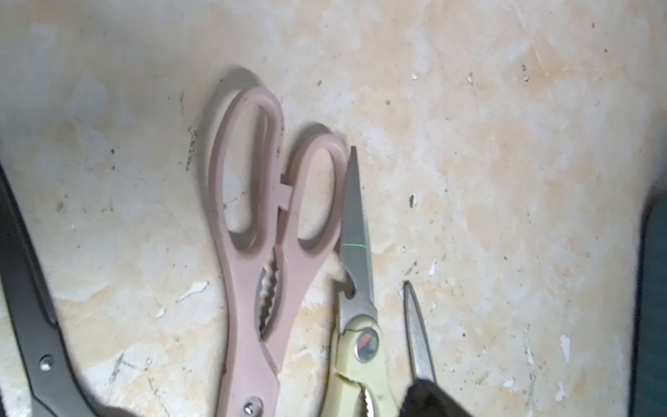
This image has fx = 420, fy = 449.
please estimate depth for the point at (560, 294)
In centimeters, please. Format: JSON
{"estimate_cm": 34.2}
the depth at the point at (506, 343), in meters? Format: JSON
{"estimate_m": 0.307}
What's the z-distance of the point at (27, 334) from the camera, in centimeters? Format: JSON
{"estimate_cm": 12.3}
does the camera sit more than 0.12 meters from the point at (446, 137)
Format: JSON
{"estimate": true}
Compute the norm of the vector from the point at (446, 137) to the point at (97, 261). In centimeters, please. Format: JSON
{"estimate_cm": 19.6}
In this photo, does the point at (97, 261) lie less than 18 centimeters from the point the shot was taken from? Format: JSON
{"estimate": true}
